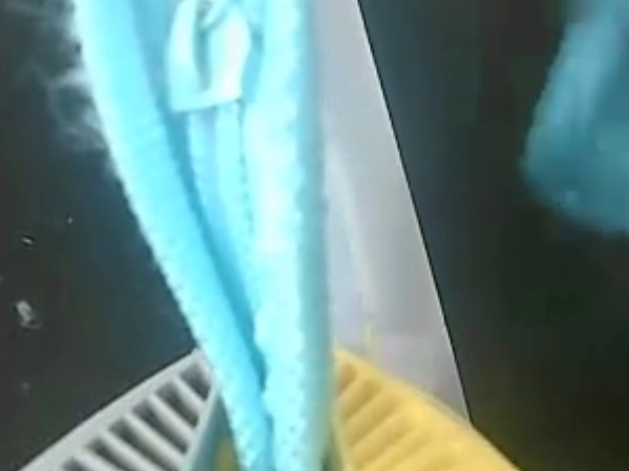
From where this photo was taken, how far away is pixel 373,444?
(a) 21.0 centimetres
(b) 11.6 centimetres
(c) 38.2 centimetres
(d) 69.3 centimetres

b

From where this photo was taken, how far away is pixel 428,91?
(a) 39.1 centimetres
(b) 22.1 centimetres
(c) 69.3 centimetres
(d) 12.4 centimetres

a

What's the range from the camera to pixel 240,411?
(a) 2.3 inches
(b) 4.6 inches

b

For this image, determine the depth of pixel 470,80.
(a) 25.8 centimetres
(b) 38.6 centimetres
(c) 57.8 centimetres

b

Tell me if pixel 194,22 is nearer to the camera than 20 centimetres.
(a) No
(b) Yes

b

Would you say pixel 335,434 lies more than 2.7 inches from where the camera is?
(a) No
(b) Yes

b

